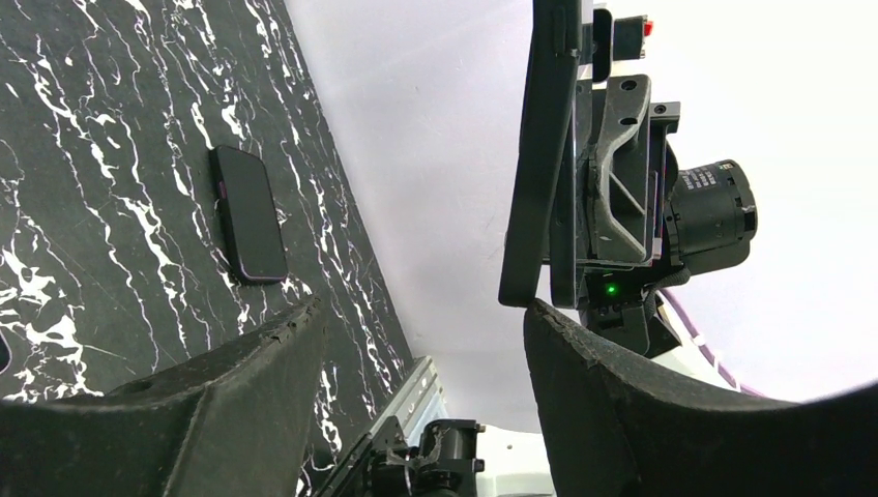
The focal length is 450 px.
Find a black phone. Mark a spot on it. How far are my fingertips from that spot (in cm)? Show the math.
Where the fingertips would meet: at (423, 306), depth ≈ 14.9 cm
Black phone: at (247, 214), depth ≈ 47.5 cm
Ahead = object depth - fingertip depth = 47.5 - 14.9 = 32.6 cm
Right of the fingertips ≈ -19.2 cm
Down from the fingertips ≈ -5.8 cm
Straight-line distance = √(ahead² + right² + down²) = √(32.6² + (-19.2)² + (-5.8)²) = 38.3 cm
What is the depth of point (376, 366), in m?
0.654
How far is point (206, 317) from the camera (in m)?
0.402
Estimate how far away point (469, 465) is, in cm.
47.8
